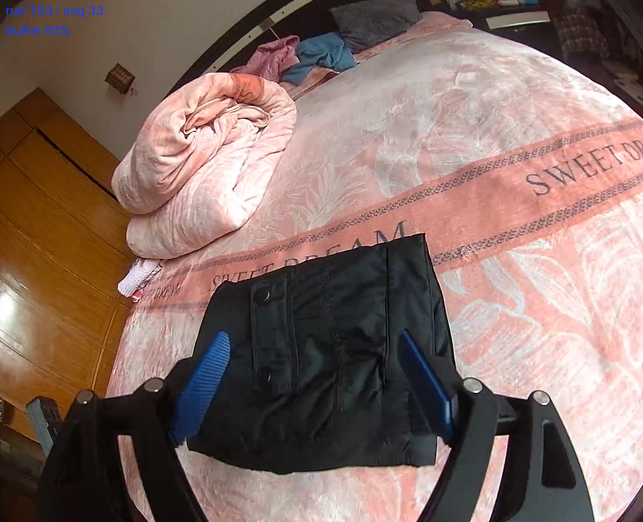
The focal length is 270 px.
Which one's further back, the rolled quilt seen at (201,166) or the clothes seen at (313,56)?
Probably the clothes.
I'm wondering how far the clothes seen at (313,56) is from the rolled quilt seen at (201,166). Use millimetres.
About 831 mm.
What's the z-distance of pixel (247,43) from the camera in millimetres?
Roughly 1144 mm from the viewpoint.
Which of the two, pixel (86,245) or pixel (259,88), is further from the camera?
Pixel (86,245), it's more distant.
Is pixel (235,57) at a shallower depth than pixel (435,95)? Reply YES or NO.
NO
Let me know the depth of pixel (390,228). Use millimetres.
About 333 mm from the camera.
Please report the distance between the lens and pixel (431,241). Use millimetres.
Estimated at 283 mm.
